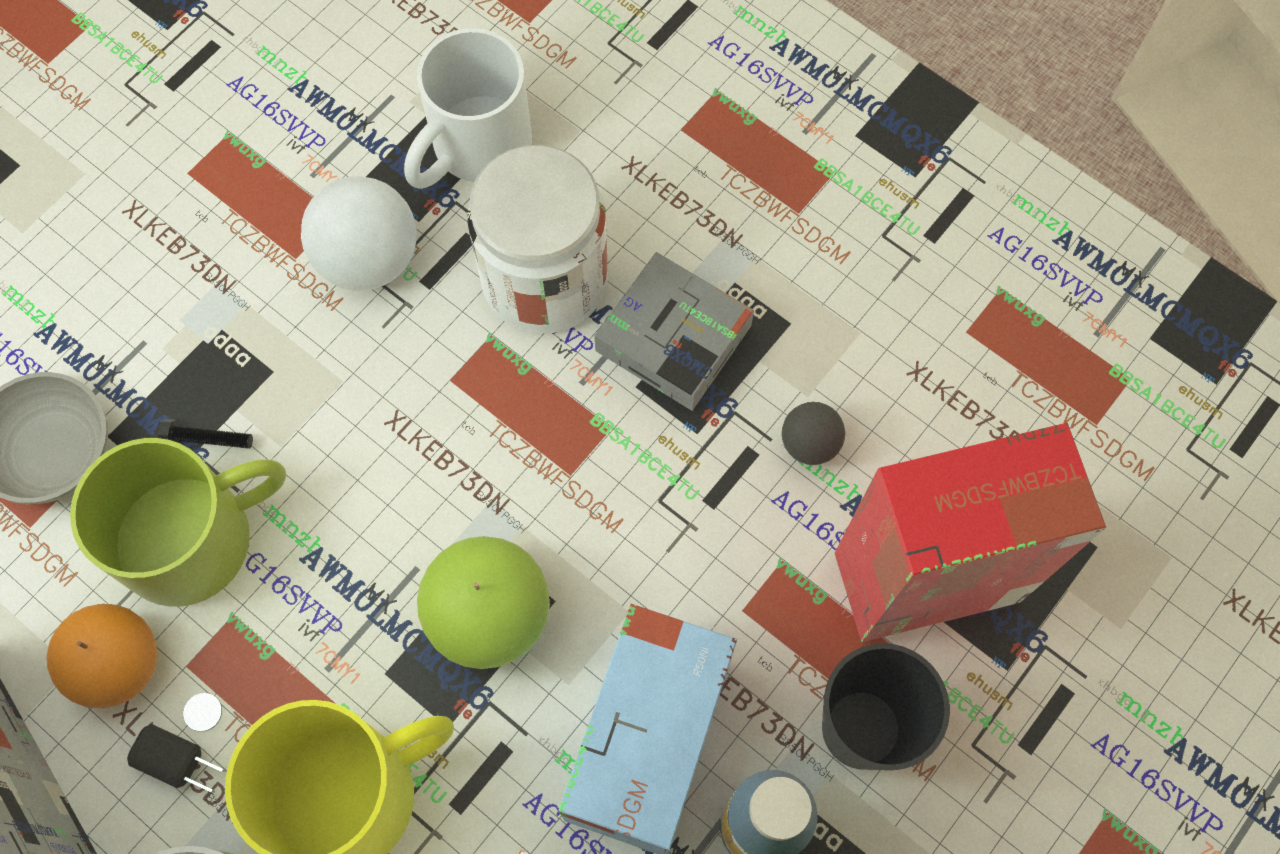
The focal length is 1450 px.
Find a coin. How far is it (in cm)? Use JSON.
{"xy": [202, 712], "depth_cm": 87.0}
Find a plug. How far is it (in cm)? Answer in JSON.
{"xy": [166, 757], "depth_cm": 84.5}
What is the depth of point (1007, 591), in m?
0.84
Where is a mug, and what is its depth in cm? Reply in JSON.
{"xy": [325, 780], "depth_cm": 85.5}
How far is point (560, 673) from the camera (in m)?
0.88
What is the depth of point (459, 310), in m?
0.96
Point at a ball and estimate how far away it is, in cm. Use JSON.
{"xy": [813, 433], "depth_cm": 89.2}
